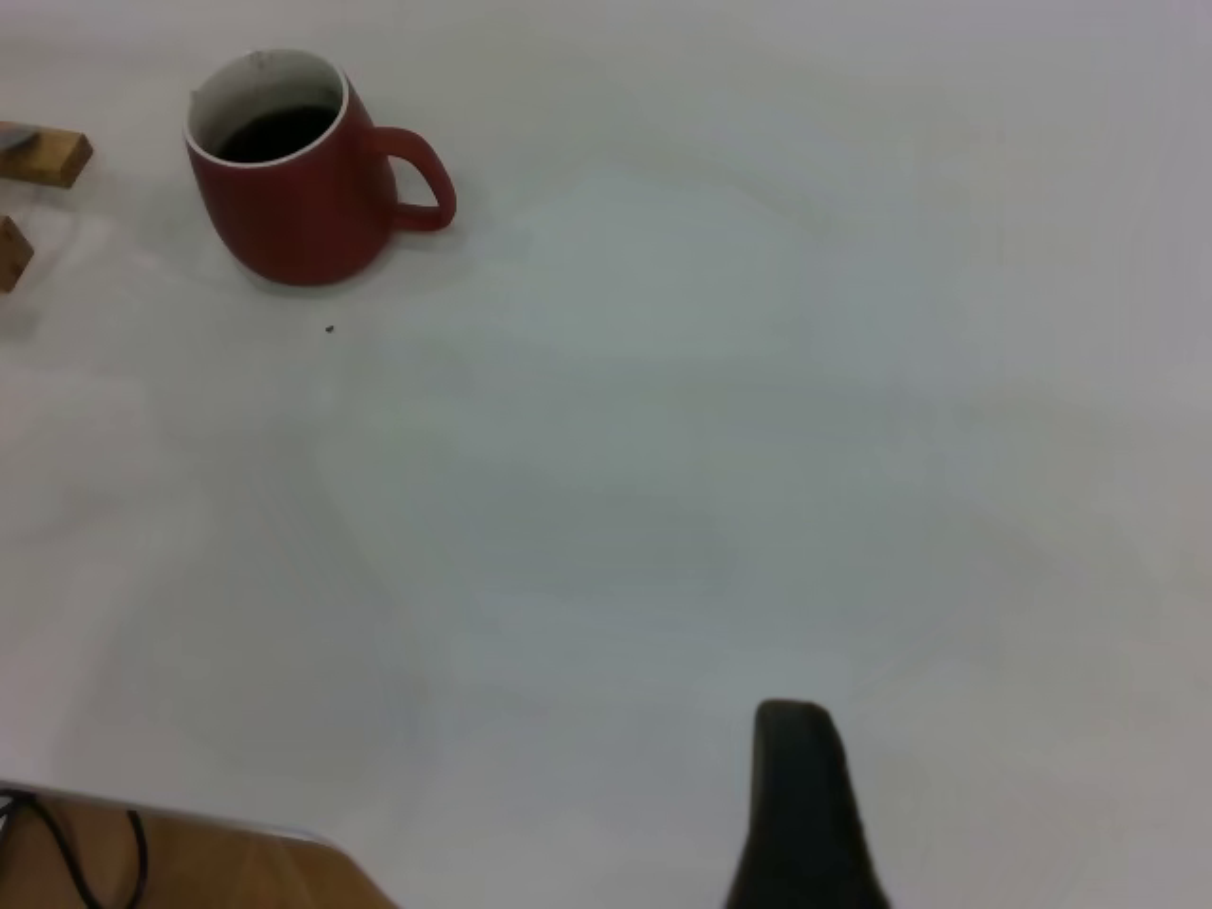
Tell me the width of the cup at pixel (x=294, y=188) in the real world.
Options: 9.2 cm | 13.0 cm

9.2 cm

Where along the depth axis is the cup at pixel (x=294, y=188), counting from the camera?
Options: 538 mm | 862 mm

538 mm

